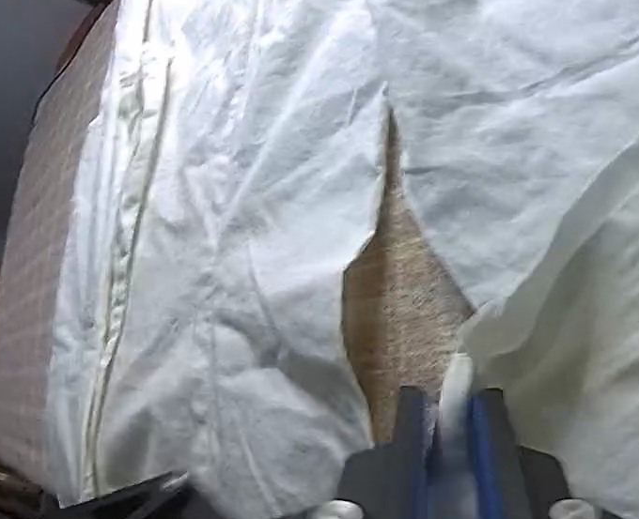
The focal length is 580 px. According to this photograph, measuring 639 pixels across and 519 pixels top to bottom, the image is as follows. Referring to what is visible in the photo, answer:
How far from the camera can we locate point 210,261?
30.4cm

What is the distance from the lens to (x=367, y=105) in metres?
0.245

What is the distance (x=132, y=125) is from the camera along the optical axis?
1.373ft

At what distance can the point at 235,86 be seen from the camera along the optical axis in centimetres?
33.4

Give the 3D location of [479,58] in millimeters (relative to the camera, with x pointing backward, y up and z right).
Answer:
(-191, 72, 55)

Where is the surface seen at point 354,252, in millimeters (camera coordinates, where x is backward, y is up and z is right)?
(-223, 3, 14)

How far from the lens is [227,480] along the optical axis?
255 millimetres

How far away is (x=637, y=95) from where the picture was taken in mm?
151

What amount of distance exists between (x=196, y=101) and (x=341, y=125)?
0.149 m

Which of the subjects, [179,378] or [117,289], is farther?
[117,289]

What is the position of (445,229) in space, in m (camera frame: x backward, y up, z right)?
(-0.184, 0.010, 0.041)

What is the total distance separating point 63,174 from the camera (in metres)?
0.610

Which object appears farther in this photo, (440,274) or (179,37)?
(179,37)

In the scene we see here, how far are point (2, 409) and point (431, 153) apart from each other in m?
0.679

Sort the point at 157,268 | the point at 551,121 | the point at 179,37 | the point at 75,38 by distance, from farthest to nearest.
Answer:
the point at 75,38 > the point at 179,37 > the point at 157,268 > the point at 551,121

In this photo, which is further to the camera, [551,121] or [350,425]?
[350,425]

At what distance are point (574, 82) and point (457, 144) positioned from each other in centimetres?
4.5

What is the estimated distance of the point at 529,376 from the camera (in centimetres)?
14.5

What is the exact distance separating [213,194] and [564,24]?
20.8 centimetres

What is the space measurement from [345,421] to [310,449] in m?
0.023

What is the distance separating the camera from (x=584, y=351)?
0.137 m

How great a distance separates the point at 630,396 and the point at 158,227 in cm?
29.7

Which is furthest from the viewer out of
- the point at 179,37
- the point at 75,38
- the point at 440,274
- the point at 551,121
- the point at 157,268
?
the point at 75,38
